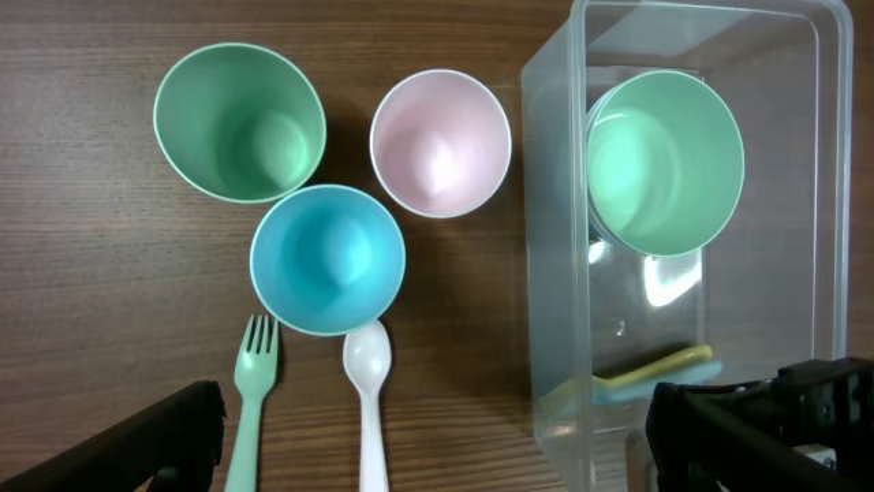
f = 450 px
Poking the blue cup located at <329, 253> so it drifts toward the green cup located at <665, 145>: left or right side, as the camera sees it?
Answer:
left
In an image editor, if I drag the gripper horizontally until it overlaps the blue cup located at <329, 253>, which direction, left or right, do I drag?
Answer:
left
